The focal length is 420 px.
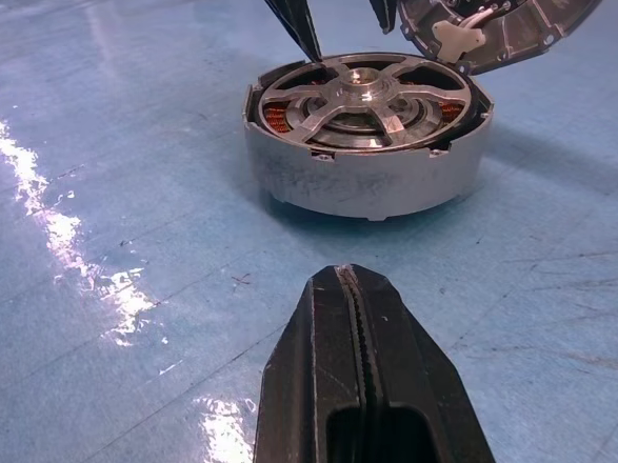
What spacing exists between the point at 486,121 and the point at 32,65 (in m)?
0.343

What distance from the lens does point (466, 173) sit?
0.148m

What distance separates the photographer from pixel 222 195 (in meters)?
0.177

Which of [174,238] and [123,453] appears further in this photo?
[174,238]

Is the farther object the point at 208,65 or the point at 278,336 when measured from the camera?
the point at 208,65

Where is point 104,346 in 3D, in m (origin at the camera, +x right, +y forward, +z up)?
(-0.060, 0.120, -0.034)

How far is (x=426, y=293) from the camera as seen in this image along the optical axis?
13.4 centimetres

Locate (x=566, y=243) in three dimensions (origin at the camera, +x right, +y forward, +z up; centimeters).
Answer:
(9.1, 14.9, -0.4)

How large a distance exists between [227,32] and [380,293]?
0.350 meters

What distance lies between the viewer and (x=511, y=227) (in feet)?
0.514

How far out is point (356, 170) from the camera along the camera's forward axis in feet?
0.439

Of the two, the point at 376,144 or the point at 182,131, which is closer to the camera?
the point at 376,144

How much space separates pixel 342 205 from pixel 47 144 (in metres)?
0.175

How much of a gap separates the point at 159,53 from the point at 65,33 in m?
0.136

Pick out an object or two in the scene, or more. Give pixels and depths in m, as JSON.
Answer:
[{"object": "motor housing", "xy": [367, 179], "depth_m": 0.135}, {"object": "blue table cover", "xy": [88, 262], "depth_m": 0.147}]

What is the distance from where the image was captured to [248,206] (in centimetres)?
17.0

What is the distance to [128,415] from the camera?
0.104 m

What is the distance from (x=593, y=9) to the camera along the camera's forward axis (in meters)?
0.142
